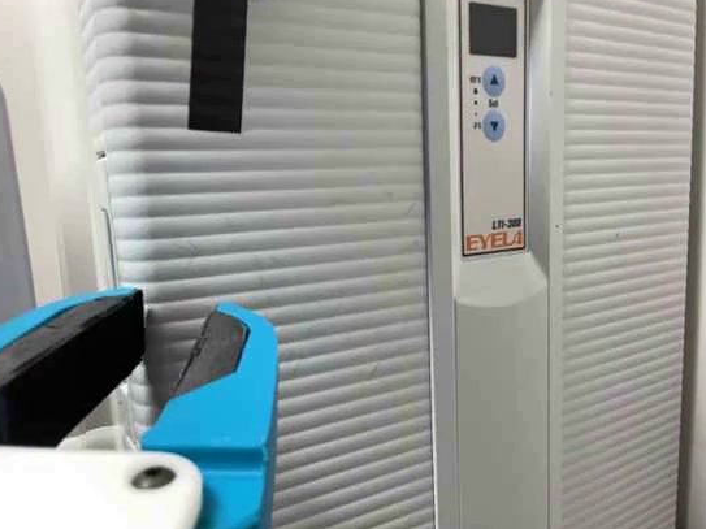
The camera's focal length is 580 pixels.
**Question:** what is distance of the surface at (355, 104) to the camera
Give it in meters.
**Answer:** about 0.207 meters

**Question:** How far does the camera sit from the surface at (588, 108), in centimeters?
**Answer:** about 25.9 centimeters

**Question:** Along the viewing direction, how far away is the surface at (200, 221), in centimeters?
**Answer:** about 18.7 centimeters

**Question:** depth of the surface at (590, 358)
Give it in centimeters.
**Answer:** about 27.8 centimeters

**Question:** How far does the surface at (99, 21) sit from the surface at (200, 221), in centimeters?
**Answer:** about 6.4 centimeters

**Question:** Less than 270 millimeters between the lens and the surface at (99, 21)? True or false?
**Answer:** true

